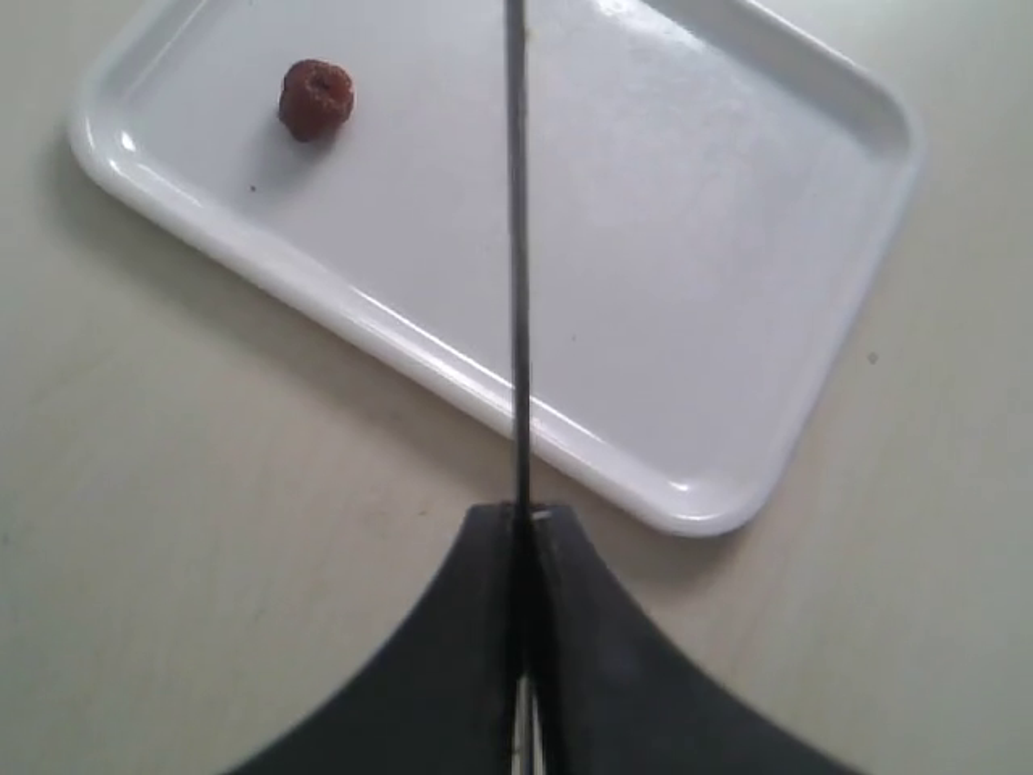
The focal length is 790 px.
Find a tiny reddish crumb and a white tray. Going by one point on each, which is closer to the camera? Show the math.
Tiny reddish crumb: at (317, 100), depth ~ 25.9 cm
White tray: at (722, 168), depth ~ 29.6 cm
Compare the depths: 25.9 < 29.6
Closer to the camera: tiny reddish crumb
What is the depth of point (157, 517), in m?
0.241
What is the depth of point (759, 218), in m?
0.294
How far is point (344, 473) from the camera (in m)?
0.252
